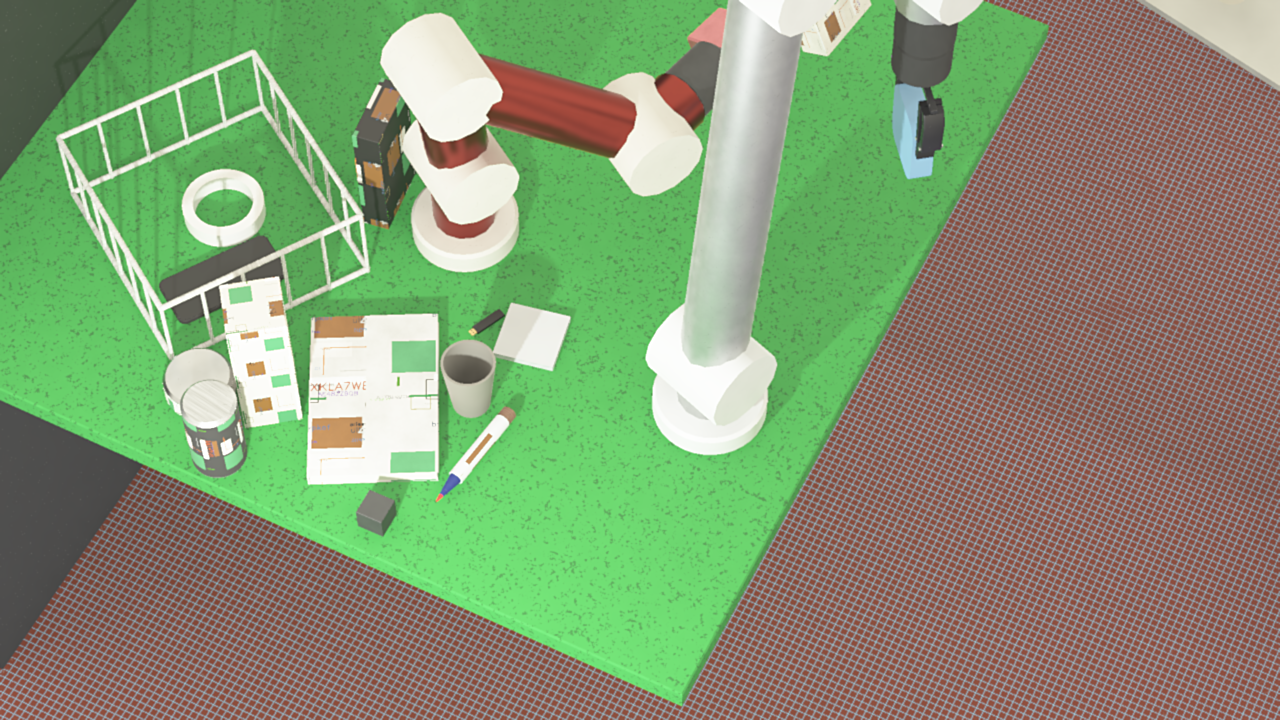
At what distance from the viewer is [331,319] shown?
3709 mm

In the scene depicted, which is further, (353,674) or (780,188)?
(353,674)

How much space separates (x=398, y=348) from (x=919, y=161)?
670 mm

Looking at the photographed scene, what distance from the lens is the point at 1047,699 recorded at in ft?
14.511

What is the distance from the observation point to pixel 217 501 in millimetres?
4603

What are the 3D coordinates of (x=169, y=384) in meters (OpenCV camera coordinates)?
(-0.563, 0.029, 3.640)

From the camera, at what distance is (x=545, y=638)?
350.7 cm

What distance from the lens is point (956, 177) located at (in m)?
3.850

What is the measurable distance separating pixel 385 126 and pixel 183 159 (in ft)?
1.109

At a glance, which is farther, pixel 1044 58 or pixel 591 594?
pixel 1044 58

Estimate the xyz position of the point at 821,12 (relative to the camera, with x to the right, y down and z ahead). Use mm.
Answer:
(183, -350, 3063)

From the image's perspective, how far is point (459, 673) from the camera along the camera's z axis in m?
4.445

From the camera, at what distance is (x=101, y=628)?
4.485 metres

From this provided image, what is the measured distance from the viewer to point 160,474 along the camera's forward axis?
182.22 inches

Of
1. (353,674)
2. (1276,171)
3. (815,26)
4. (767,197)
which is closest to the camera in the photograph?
(767,197)

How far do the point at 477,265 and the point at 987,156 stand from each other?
4.715 feet

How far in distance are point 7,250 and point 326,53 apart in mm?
492

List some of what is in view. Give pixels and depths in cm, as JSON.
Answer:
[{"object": "can", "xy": [213, 428], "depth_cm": 351.3}]
